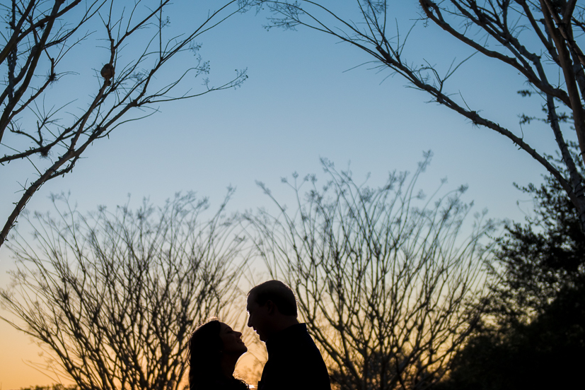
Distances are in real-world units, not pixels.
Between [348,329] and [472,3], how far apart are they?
15.2ft

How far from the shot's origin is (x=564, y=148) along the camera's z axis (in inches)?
190

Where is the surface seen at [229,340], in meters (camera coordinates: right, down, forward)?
(-0.25, 0.58, 2.37)

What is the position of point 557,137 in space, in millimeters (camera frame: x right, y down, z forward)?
(2088, -459, 4851)

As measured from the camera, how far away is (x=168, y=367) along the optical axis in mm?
9182

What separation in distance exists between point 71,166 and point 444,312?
19.1 ft

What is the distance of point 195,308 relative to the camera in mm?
9604

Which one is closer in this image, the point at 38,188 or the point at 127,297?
the point at 38,188

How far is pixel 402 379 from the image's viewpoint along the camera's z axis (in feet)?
26.4

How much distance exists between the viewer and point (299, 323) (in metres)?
2.43

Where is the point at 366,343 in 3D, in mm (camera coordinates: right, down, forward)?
(941, 1920, 7824)

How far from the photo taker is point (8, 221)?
337 cm

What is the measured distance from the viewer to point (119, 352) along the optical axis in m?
8.66

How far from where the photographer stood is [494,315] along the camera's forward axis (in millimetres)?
16058

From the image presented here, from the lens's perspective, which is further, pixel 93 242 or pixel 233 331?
pixel 93 242

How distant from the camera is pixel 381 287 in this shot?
312 inches

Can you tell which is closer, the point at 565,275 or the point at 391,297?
the point at 391,297

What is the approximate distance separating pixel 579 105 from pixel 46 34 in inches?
133

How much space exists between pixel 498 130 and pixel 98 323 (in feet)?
21.1

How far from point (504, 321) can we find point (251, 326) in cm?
1523

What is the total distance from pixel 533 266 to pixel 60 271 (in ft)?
36.6

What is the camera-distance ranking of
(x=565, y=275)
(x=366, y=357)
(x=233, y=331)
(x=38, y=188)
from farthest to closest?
(x=565, y=275), (x=366, y=357), (x=38, y=188), (x=233, y=331)

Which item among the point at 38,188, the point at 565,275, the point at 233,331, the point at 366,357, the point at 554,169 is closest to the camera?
the point at 233,331
